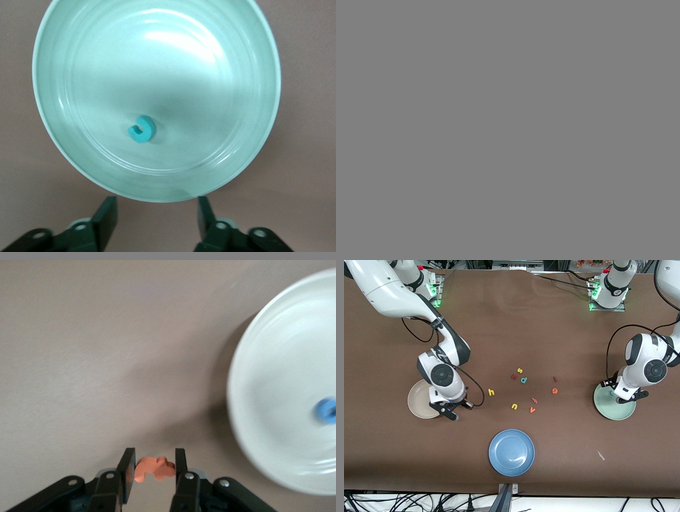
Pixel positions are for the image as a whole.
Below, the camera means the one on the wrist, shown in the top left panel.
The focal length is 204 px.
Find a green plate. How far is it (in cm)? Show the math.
Location: (79, 63)
Endpoints: (36, 101), (279, 101)
Apparent size = 279 - 36 = 243 px
True size: about 19.6 cm
Distance = focal length * true size / apparent size = 204 * 19.6 / 243 = 16.5 cm
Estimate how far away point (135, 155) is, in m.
0.20
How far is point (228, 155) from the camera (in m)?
0.18
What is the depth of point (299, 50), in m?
0.17
